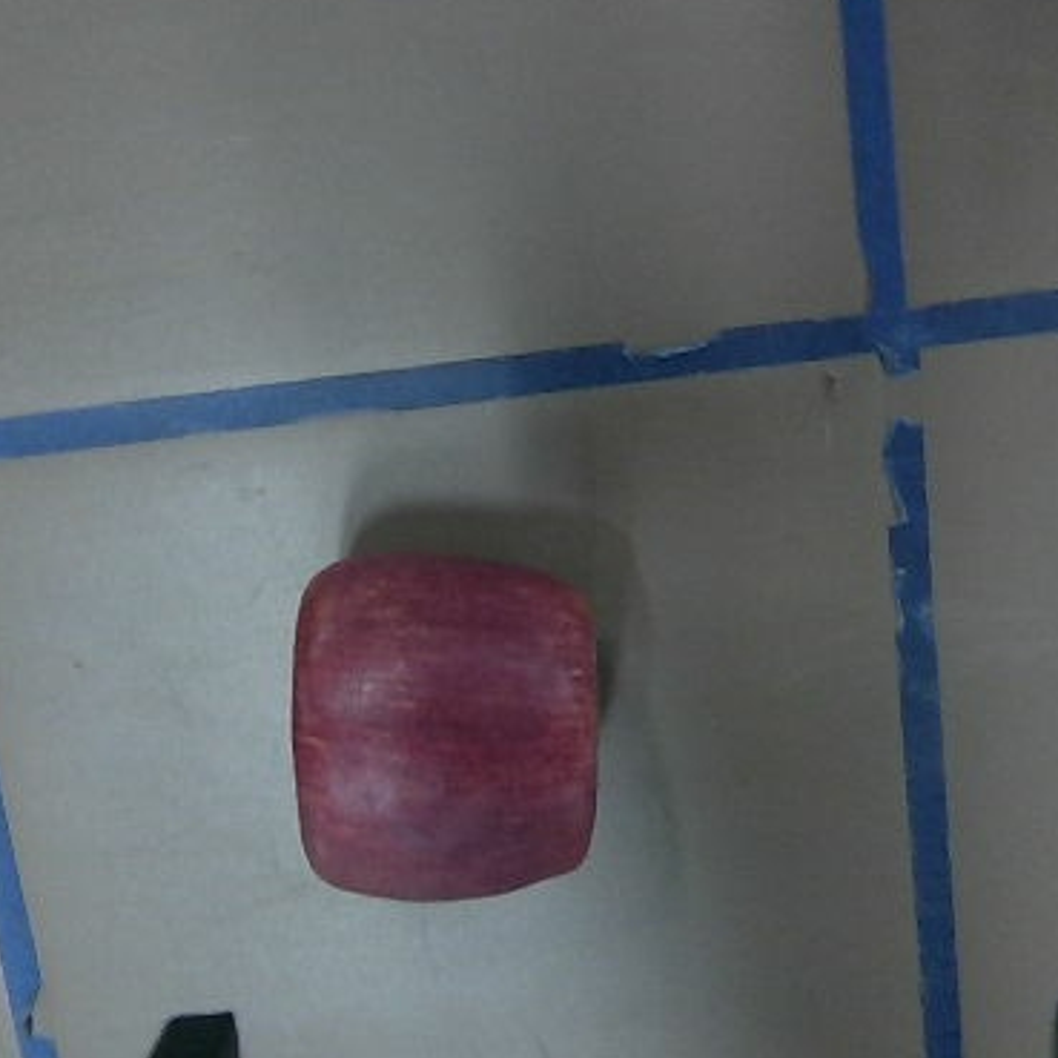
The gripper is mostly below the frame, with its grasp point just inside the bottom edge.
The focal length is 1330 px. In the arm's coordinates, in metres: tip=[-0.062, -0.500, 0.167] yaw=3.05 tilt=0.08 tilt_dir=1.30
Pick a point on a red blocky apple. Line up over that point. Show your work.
Red blocky apple: at (442, 669)
Going straight down, the gripper lands at: (606, 726)
Error right in the image ≈ -0.033 m
Error up in the image ≈ 0.014 m
Image right, in the arm's axes = (cos(yaw), sin(yaw)) = (cos(3.05), sin(3.05)) = (-0.996, 0.091)
Image up, in the arm's axes = (-sin(yaw), cos(yaw)) = (-0.091, -0.996)
Move = error right · image right + error up · image up = -0.033 · (-0.996, 0.091) + 0.014 · (-0.091, -0.996) = (0.032, -0.017) m
New position = tip + move = (-0.062, -0.500) + (0.032, -0.017) = (-0.030, -0.517) m
Distance to move = √(0.032² + (-0.017)²) = 0.036 m
Lined up to begin with (within 0.02 m)? 0.036 ≥ 0.02, so no
